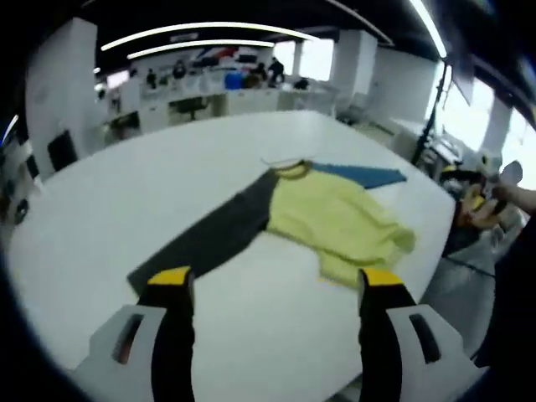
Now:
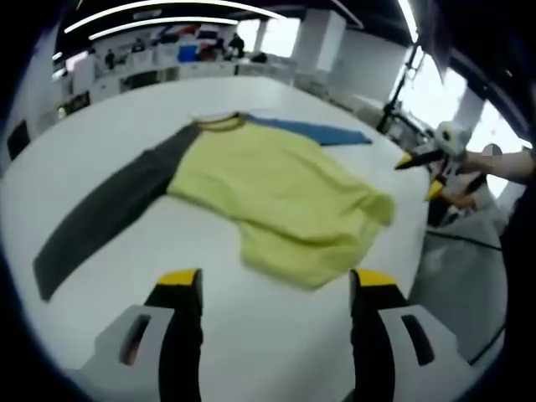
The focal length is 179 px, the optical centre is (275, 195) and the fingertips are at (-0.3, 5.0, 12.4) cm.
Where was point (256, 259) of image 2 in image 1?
[329, 275]
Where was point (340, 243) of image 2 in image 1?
[376, 263]
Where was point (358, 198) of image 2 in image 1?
[389, 232]
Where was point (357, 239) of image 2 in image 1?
[387, 261]
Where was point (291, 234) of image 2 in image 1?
[348, 258]
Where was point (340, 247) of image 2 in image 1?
[376, 266]
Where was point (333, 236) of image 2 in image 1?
[372, 259]
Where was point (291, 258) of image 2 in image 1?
[350, 274]
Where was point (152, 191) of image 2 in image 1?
[255, 227]
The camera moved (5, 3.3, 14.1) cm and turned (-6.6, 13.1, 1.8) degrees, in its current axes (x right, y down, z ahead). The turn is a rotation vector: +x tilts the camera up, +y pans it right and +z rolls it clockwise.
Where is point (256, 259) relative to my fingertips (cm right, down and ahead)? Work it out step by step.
In image 1: (329, 275)
Lens distortion: too large to triangulate
Depth ≈ 18.3 cm
Right of the camera ≈ -2.0 cm
Down from the camera ≈ 6.8 cm
Offset = (right, down, depth) - fingertips = (-2.0, 6.8, 18.3) - (-0.3, 5.0, 12.4) = (-1.7, 1.8, 5.9) cm
Would the fingertips close on that exact spot? no
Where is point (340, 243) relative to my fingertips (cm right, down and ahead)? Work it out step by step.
In image 1: (376, 263)
Lens distortion: too large to triangulate
Depth ≈ 20.4 cm
Right of the camera ≈ 8.0 cm
Down from the camera ≈ 5.9 cm
Offset = (right, down, depth) - fingertips = (8.0, 5.9, 20.4) - (-0.3, 5.0, 12.4) = (8.3, 0.9, 8.0) cm
Would the fingertips close on that exact spot? no
